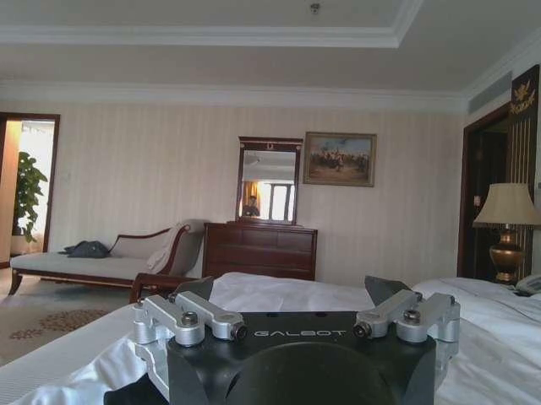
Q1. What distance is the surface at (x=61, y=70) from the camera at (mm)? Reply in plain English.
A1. From the viewpoint of this photo, the surface at (x=61, y=70) is 3568mm away.

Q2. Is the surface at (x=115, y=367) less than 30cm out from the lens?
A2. no

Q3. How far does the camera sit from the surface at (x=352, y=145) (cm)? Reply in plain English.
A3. The camera sees the surface at (x=352, y=145) at a depth of 362.1cm.

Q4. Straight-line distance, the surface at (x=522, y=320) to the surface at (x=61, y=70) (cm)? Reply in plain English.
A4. Going straight from the surface at (x=522, y=320) to the surface at (x=61, y=70) covers 436.5cm.

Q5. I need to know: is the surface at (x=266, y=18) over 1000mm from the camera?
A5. yes

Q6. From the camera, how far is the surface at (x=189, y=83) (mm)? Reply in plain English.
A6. Relative to the camera, the surface at (x=189, y=83) sits at a depth of 3715mm.

